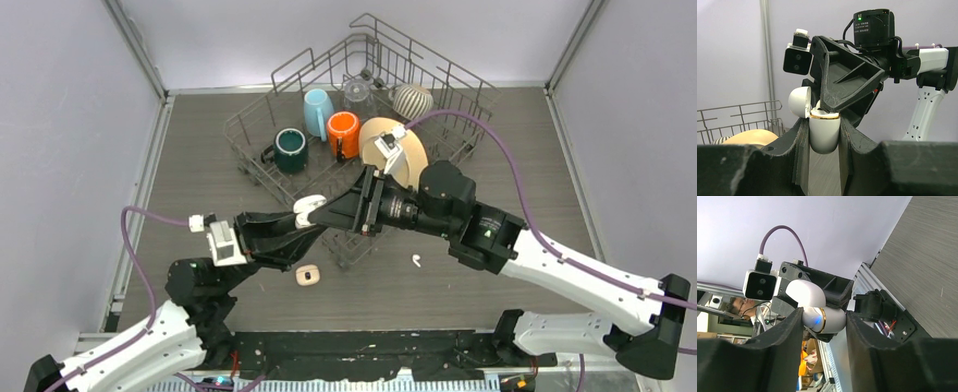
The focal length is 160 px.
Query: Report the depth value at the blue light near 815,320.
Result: roughly 4.7 in
